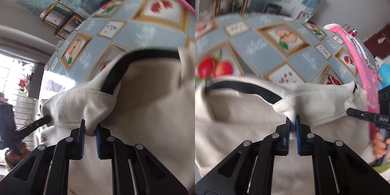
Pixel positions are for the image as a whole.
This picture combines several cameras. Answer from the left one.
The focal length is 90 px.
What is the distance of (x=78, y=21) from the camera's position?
1.220 metres

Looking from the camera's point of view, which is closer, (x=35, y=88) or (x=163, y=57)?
(x=163, y=57)

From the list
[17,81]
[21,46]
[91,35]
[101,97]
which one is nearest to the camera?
[101,97]

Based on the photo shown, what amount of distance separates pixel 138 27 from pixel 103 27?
4.33 inches

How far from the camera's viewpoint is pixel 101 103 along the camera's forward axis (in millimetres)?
107

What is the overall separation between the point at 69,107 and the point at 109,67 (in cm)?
8.9

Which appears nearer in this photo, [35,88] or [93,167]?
[93,167]

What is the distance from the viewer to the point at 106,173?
10.2 centimetres

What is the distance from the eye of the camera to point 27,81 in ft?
3.910

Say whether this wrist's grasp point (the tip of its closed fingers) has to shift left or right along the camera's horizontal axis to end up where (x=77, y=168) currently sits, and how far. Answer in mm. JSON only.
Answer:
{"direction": "left", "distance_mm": 25}

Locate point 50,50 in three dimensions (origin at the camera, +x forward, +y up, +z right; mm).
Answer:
(1390, 885, -838)

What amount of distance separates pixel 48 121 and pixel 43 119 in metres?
0.012

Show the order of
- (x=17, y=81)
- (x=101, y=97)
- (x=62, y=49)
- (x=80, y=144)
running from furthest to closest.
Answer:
1. (x=17, y=81)
2. (x=62, y=49)
3. (x=101, y=97)
4. (x=80, y=144)

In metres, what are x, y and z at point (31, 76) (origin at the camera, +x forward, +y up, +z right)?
(1.181, 0.354, -1.039)

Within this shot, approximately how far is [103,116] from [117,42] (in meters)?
0.148

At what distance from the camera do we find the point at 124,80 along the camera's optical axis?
4.94 inches

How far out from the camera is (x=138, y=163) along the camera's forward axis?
0.052 meters

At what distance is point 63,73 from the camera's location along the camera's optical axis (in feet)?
0.913

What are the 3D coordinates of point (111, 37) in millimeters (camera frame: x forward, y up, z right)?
(174, 134, 35)

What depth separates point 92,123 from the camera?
10.6 centimetres

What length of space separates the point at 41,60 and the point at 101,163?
5.395ft

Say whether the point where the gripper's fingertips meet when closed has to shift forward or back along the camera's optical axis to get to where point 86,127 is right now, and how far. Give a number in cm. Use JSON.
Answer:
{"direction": "back", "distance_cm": 2.0}

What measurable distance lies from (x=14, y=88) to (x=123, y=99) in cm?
274.3

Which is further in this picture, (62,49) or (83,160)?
(62,49)

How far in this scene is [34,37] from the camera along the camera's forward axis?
1.011 meters

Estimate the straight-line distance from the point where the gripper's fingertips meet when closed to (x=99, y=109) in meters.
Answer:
0.034

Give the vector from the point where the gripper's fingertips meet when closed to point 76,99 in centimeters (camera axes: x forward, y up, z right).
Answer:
(0.7, 3.6, -2.1)
